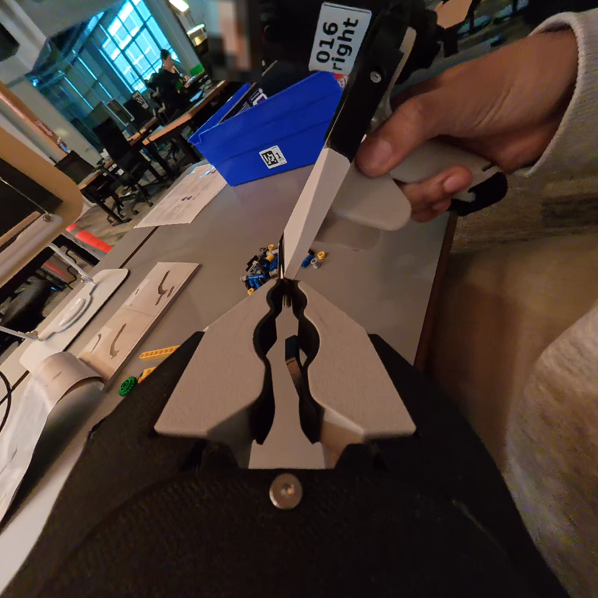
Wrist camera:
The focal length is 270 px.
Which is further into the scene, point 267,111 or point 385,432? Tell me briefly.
Point 267,111, I'd say.
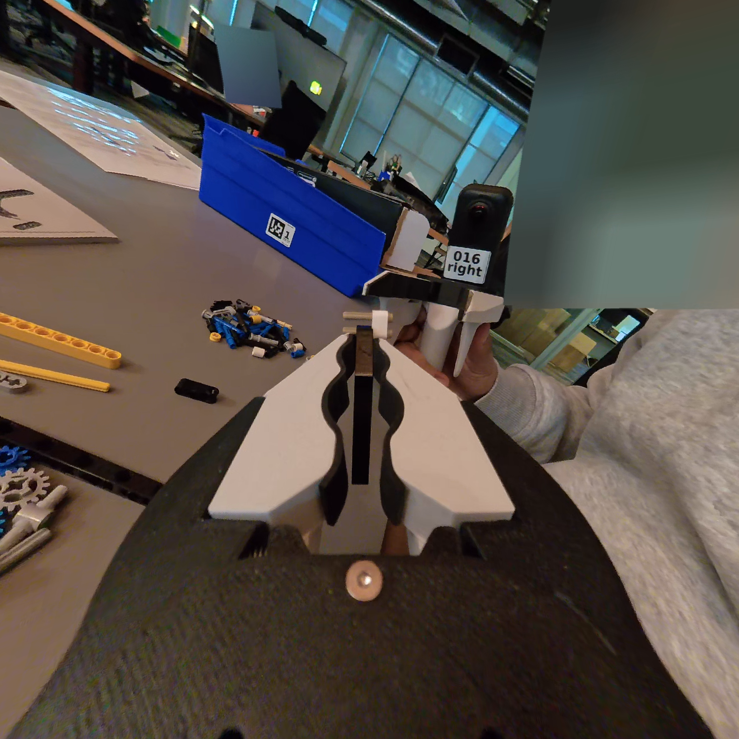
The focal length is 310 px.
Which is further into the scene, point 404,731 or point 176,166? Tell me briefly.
Point 176,166, I'd say.
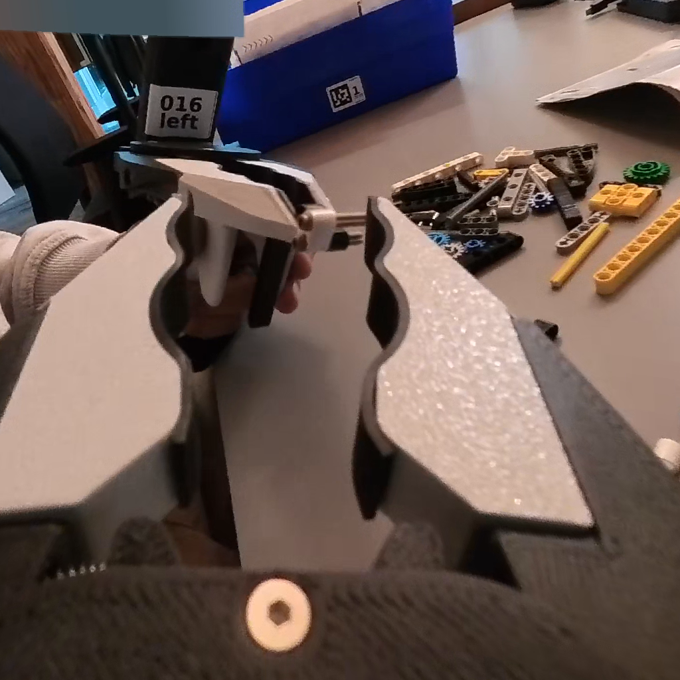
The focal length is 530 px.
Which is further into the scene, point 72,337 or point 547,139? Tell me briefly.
Point 547,139, I'd say.
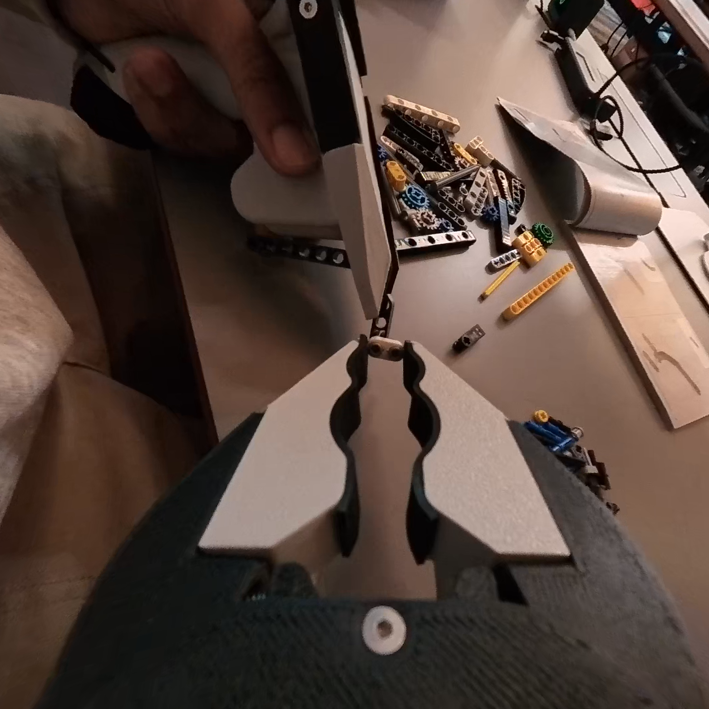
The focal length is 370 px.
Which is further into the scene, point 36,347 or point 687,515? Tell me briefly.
Point 687,515, I'd say.
